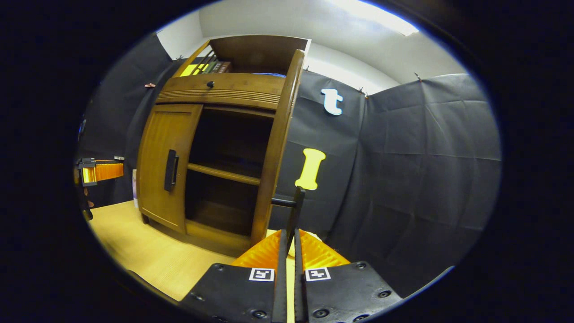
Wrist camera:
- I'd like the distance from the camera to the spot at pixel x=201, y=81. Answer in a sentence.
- From the lens, the spot at pixel x=201, y=81 is about 37.6 cm away.
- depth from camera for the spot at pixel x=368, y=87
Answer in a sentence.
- The spot at pixel x=368, y=87 sits 115.8 cm from the camera.
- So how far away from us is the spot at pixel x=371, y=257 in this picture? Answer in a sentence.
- The distance from the camera to the spot at pixel x=371, y=257 is 59.5 cm.
